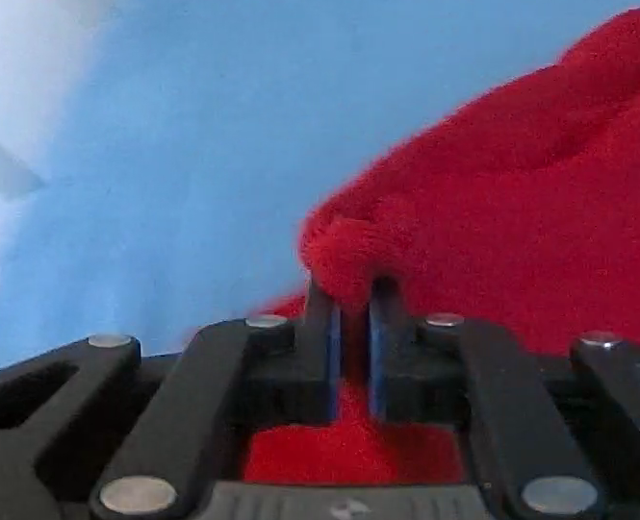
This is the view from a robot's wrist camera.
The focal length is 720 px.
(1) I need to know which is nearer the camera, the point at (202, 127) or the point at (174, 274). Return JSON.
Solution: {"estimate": "point at (174, 274)"}
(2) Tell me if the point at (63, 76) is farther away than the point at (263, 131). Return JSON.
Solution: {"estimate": true}
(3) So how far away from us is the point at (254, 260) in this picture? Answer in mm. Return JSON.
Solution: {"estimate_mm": 470}
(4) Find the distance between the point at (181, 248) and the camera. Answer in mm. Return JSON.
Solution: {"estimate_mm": 549}
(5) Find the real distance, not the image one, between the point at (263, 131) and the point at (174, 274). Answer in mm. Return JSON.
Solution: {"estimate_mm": 136}
